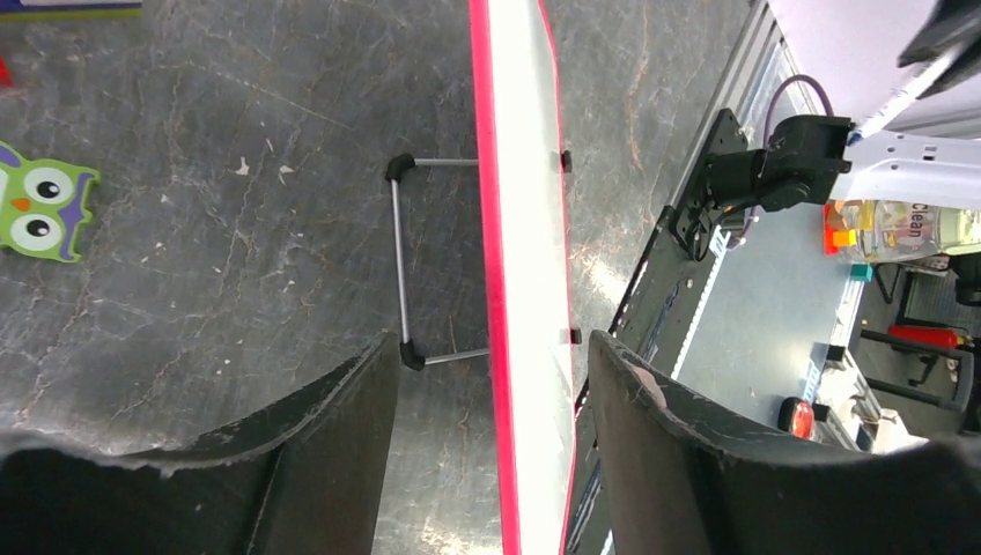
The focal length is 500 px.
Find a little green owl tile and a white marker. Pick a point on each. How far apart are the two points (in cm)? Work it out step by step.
Little green owl tile: pixel (45, 185), depth ≈ 23.6 cm
White marker: pixel (924, 74), depth ≈ 21.1 cm
Gap in the image plane ≈ 40.0 cm
Depth gap = 23.6 - 21.1 = 2.5 cm
Distance = sqrt(gap in the image plane^2 + depth gap^2) = sqrt(40.0^2 + 2.5^2) = 40.1 cm
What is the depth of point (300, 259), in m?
0.325
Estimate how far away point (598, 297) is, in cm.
50.2
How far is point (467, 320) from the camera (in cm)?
40.7
